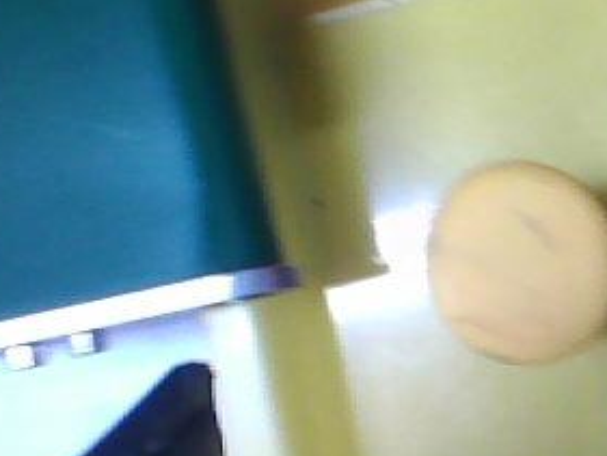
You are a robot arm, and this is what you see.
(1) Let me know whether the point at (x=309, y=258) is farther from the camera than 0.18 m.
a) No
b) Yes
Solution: b) Yes
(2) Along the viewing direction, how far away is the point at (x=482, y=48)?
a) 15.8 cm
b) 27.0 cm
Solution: b) 27.0 cm
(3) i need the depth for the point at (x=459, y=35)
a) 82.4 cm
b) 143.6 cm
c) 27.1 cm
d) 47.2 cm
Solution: c) 27.1 cm
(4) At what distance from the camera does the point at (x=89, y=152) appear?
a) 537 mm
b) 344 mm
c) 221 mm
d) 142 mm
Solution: c) 221 mm
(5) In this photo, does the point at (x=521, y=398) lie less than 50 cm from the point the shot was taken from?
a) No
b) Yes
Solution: b) Yes
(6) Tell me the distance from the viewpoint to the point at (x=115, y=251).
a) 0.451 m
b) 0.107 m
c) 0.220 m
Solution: c) 0.220 m
